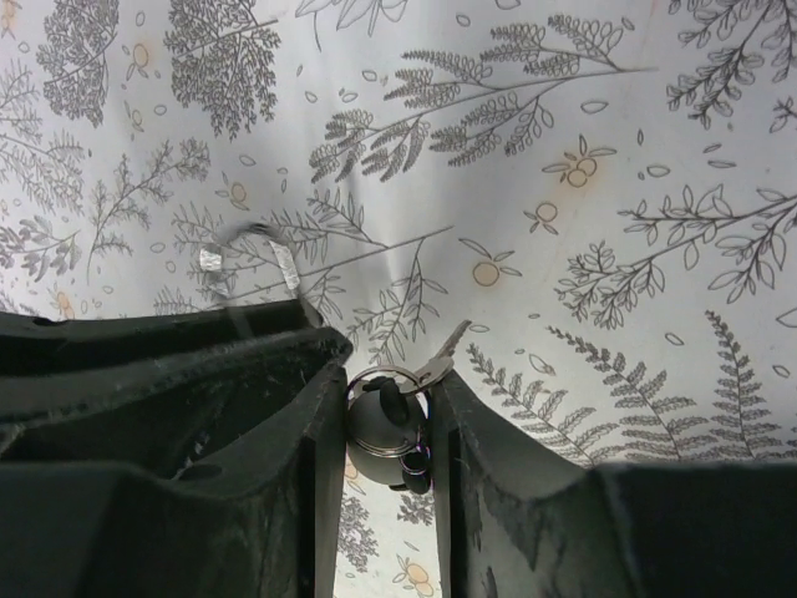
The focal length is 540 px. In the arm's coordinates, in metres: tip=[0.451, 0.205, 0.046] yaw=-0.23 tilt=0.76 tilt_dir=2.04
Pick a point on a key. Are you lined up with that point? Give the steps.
Key: pixel (435, 370)
Spot straight below the gripper: (454, 325)
Error right in the picture ≈ 0.018 m, ignoring height (the point only appears left of the landing spot because of the viewpoint)
Error up in the picture ≈ 0.006 m, ignoring height (the point only appears below the landing spot because of the viewpoint)
Picture right, in the arm's axes = (cos(yaw), sin(yaw)) = (cos(-0.23), sin(-0.23)) = (0.974, -0.228)
Picture up, in the arm's axes = (-sin(yaw), cos(yaw)) = (0.228, 0.974)
Move = error right × picture right + error up × picture up = 0.018 × (0.974, -0.228) + 0.006 × (0.228, 0.974) = (0.019, 0.002) m
Target = tip + move = (0.451, 0.205) + (0.019, 0.002) = (0.470, 0.207) m
Length of the move = √(0.019² + 0.002²) = 0.019 m
Lined up (within 0.02 m)? 0.019 < 0.02, so yes
